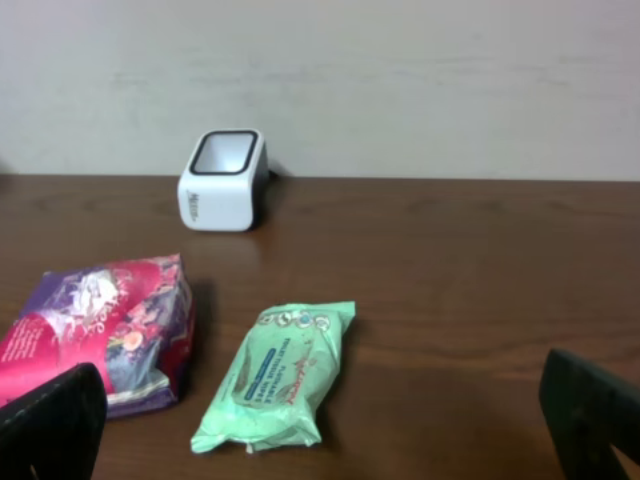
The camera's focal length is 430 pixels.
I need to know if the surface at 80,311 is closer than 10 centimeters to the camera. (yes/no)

No

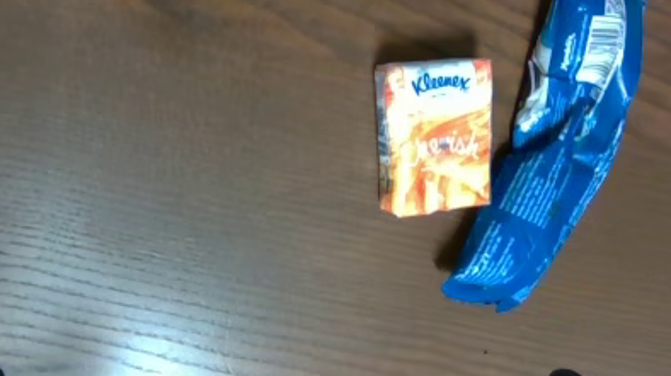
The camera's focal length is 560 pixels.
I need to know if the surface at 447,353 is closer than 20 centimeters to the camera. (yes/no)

No

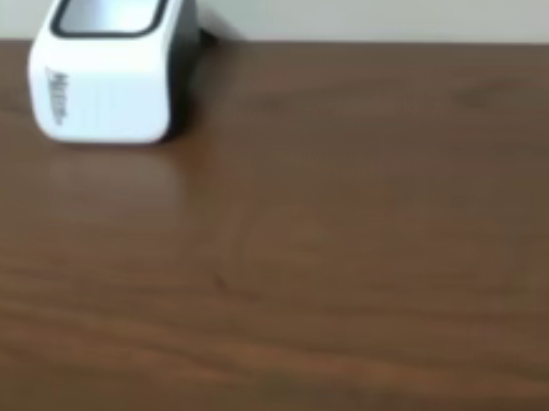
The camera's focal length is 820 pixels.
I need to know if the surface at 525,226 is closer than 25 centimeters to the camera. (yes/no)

No

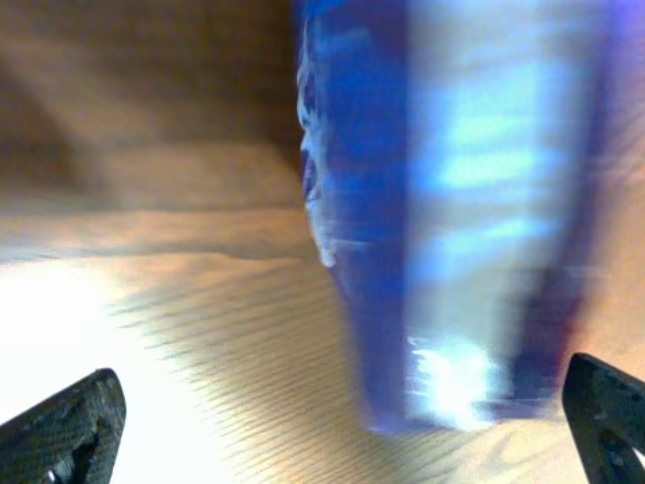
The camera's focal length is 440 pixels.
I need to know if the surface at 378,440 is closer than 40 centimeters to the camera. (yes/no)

Yes

